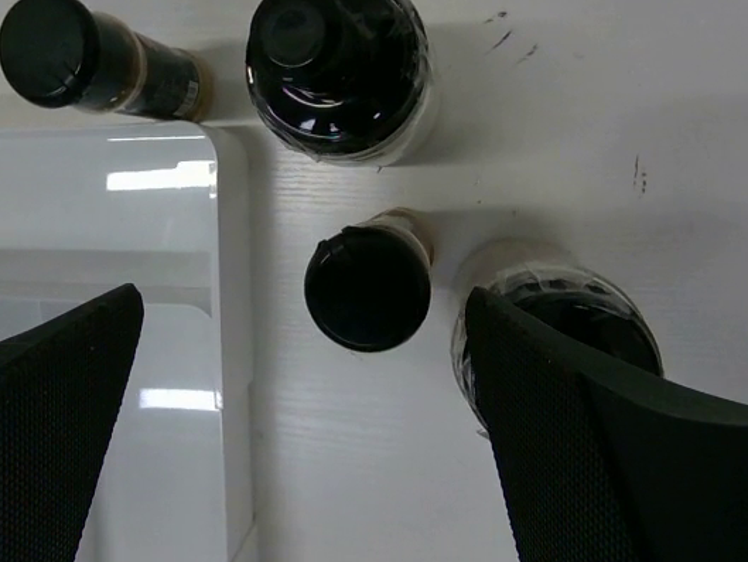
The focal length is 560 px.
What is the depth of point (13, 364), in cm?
9.0
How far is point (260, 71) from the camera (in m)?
0.167
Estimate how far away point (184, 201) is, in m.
0.299
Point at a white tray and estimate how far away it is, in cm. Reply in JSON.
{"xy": [2, 230], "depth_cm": 32.6}
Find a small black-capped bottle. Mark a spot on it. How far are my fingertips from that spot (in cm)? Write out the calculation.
Where the fingertips would meet: pixel (301, 296), depth: about 14.9 cm
Small black-capped bottle: pixel (67, 55), depth: about 19.4 cm
Ahead = object depth - fingertip depth = 19.4 - 14.9 = 4.5 cm
Right of the fingertips: about -8.4 cm
Down from the fingertips: about -7.9 cm
Distance = sqrt(ahead^2 + right^2 + down^2) = sqrt(4.5^2 + (-8.4)^2 + (-7.9)^2) = 12.4 cm
